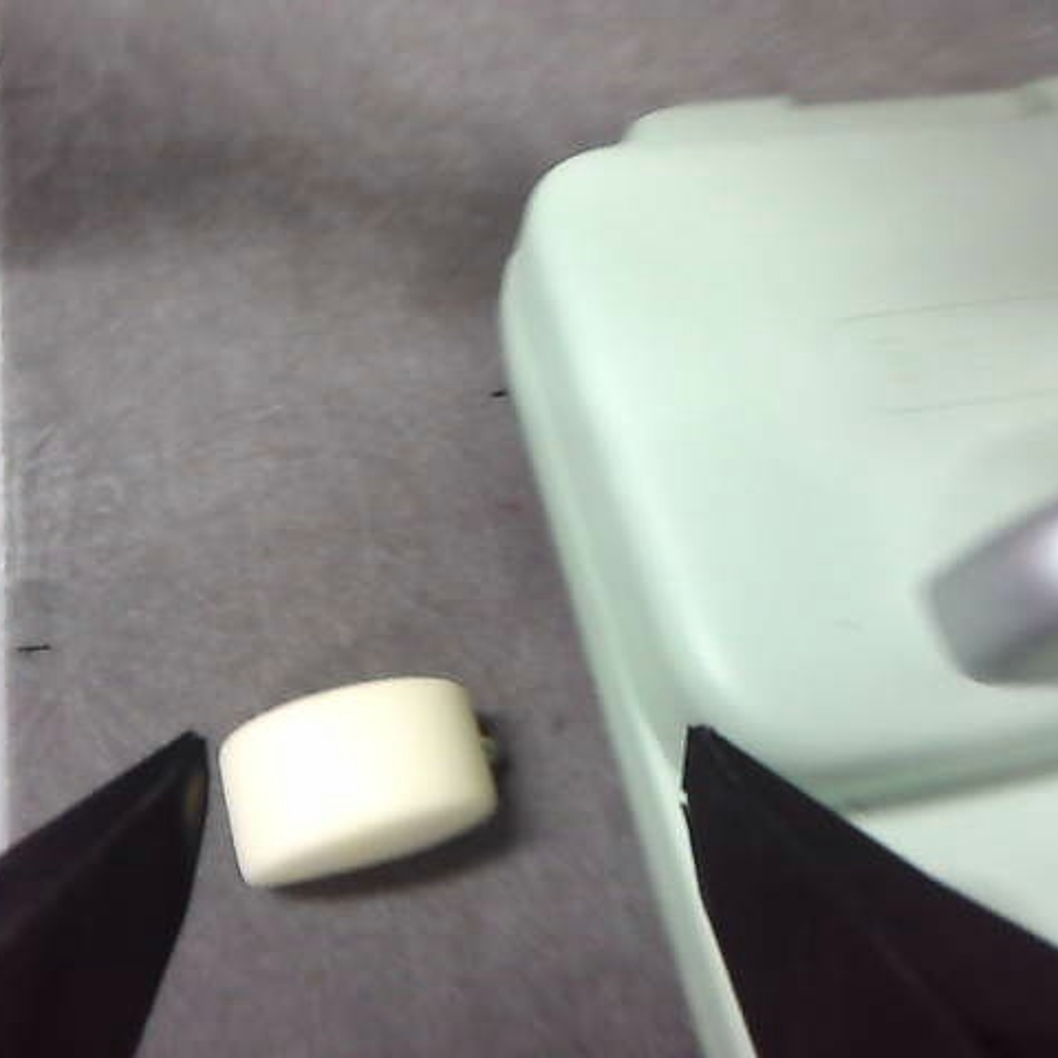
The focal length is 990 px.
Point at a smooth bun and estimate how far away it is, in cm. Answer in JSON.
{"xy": [364, 776], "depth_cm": 22.3}
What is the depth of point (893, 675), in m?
0.187
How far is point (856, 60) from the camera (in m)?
0.415
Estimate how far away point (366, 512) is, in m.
0.296
